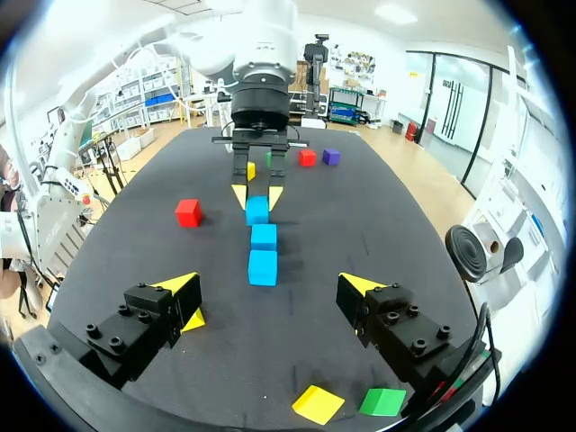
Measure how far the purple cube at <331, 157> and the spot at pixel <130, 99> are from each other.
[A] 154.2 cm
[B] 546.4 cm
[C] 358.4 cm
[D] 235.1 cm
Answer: [B] 546.4 cm
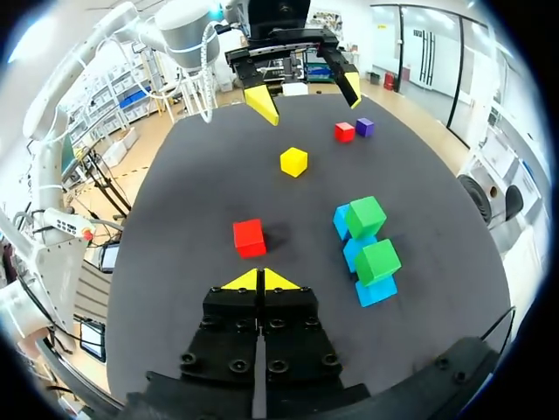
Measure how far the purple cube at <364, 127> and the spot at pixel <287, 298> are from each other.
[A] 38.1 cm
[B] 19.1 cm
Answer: [A] 38.1 cm
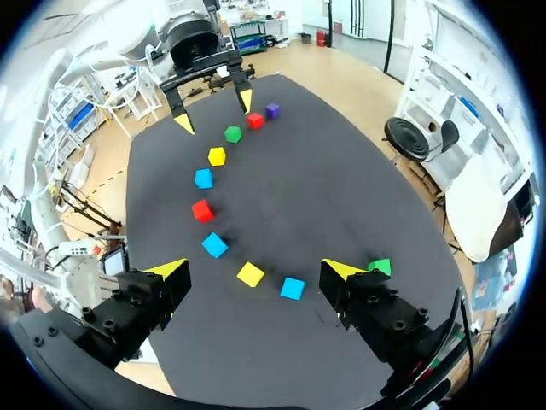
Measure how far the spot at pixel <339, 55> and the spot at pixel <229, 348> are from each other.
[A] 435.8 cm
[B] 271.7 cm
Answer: [A] 435.8 cm
